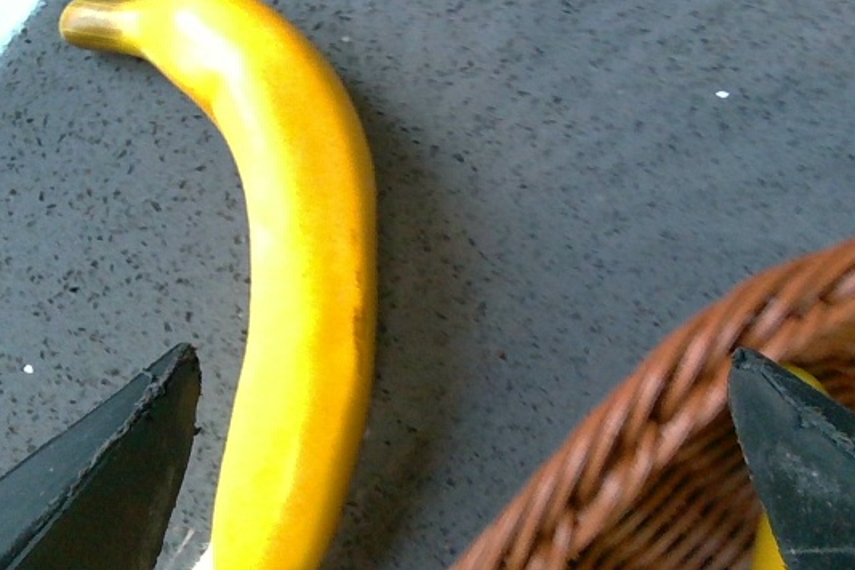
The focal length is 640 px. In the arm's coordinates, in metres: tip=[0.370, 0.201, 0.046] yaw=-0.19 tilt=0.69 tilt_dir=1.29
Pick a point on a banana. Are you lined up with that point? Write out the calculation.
Banana: at (280, 109)
Going straight down, the gripper lands at: (408, 345)
Offset right in the image ≈ -0.038 m
Offset up in the image ≈ 0.061 m
Image right, in the arm's axes = (cos(yaw), sin(yaw)) = (cos(-0.19), sin(-0.19)) = (0.982, -0.189)
Image up, in the arm's axes = (-sin(yaw), cos(yaw)) = (0.189, 0.982)
Move = offset right * image right + offset up * image up = -0.038 * (0.982, -0.189) + 0.061 * (0.189, 0.982) = (-0.026, 0.067) m
Goal = tip + move = (0.370, 0.201) + (-0.026, 0.067) = (0.344, 0.268) m
Length of the move = sqrt((-0.026)^2 + 0.067^2) = 0.072 m
Lined up (within 0.02 m)? 0.072 >= 0.02, so no
